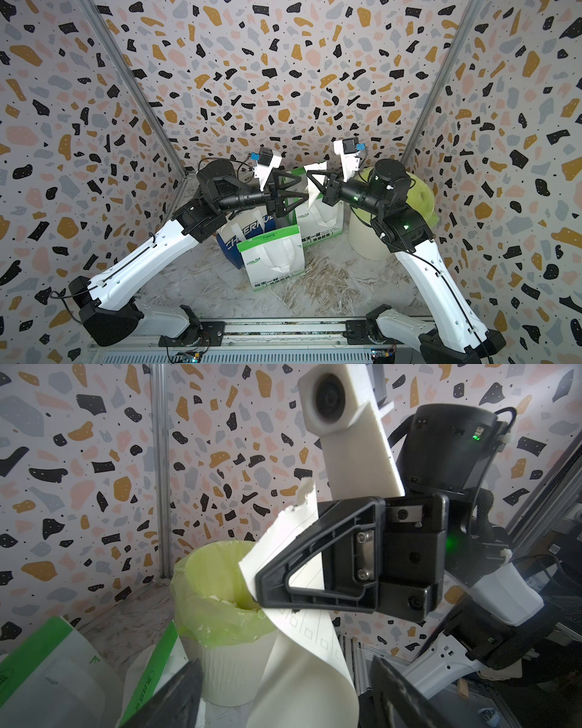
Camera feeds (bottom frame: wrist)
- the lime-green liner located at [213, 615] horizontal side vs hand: left
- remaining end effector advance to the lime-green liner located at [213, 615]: 19.0 cm
